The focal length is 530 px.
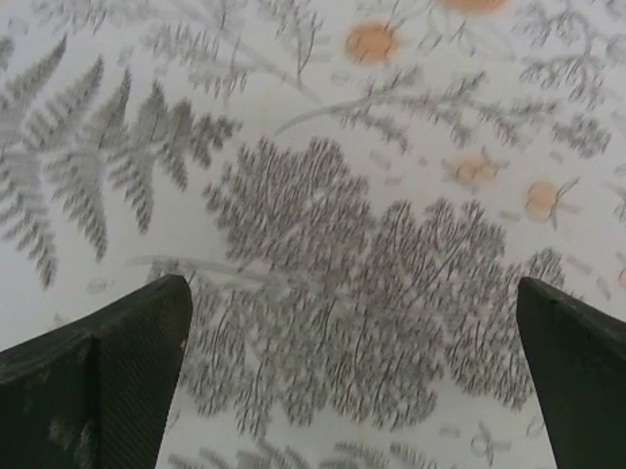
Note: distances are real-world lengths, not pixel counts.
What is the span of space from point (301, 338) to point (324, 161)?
67 mm

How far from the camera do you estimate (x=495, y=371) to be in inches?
7.11

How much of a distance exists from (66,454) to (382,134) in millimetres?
153

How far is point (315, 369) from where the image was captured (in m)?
0.183

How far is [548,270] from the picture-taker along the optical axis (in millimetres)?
189

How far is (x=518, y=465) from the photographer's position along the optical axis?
0.566 feet

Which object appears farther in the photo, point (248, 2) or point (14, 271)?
point (248, 2)

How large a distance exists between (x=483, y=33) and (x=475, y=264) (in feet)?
0.329

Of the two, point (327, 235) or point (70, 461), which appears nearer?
point (70, 461)

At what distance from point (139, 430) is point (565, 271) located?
151mm

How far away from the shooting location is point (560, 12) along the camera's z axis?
0.218 m

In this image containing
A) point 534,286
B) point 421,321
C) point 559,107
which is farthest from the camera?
point 559,107

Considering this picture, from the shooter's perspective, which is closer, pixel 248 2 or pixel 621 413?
pixel 621 413

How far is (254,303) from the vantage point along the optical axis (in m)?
0.189

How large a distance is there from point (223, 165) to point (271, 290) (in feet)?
0.170

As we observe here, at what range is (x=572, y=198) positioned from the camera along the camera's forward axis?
0.643 feet

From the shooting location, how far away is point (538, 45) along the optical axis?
214 mm

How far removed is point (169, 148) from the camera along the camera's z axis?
0.205 metres

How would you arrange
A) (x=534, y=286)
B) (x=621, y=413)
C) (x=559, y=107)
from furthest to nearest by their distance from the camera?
(x=559, y=107) → (x=534, y=286) → (x=621, y=413)

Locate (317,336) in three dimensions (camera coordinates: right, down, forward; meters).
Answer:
(0.002, 0.035, 0.185)

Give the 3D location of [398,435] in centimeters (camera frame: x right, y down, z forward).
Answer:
(2.9, 6.7, 17.6)

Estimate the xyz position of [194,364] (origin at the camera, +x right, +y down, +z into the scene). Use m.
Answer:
(-0.040, 0.044, 0.184)

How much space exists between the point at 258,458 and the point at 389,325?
6.2 cm
